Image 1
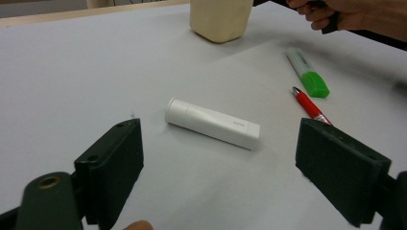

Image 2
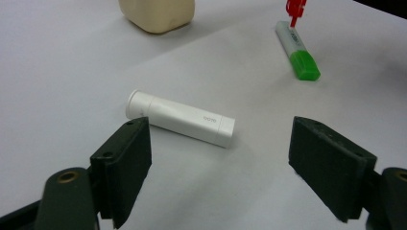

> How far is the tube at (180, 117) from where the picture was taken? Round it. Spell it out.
Seventeen centimetres
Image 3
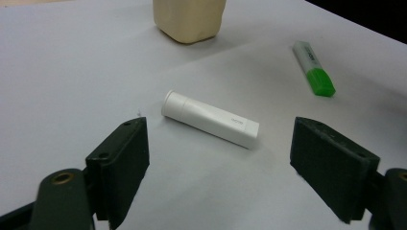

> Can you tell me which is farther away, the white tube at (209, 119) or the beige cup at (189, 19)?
The beige cup
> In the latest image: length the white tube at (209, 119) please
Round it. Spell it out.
Nine centimetres
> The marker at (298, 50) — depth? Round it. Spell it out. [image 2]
Twenty-six centimetres
